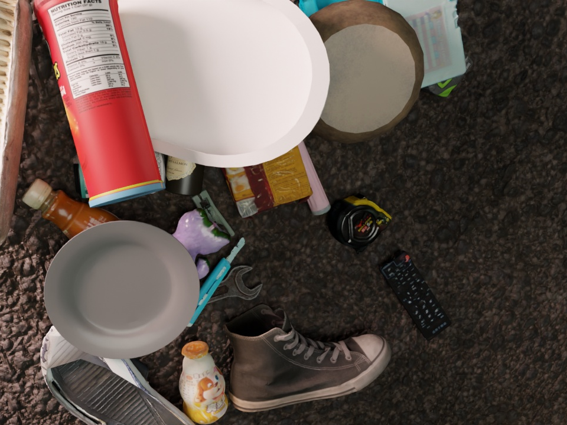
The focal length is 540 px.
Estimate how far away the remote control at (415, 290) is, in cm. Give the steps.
Opposite edges: (391, 258), (439, 333)
Physical size parallel to the image plane ≈ 13.0 cm
Apparent size = √((439 − 391)² + (333 − 258)²) = 89 px
Depth = focal length × physical size / apparent size = 540 × 13.0 / 89 = 78.9 cm
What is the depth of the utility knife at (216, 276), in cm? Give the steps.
Opposite edges: (244, 240), (187, 325)
Physical size parallel to the image plane ≈ 13.5 cm
Apparent size = √((244 − 187)² + (325 − 240)²) = 102 px
Depth = focal length × physical size / apparent size = 540 × 13.5 / 102 = 71.5 cm
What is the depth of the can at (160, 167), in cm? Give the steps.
Opposite edges: (74, 177), (165, 174)
Physical size parallel to the image plane ≈ 10.6 cm
Apparent size = √((165 − 74)² + (177 − 174)²) = 91 px
Depth = focal length × physical size / apparent size = 540 × 10.6 / 91 = 62.9 cm
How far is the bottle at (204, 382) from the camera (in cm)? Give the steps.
Opposite edges: (194, 341), (210, 423)
Physical size parallel to the image plane ≈ 11.4 cm
Apparent size = √((210 − 194)² + (423 − 341)²) = 84 px
Depth = focal length × physical size / apparent size = 540 × 11.4 / 84 = 73.3 cm
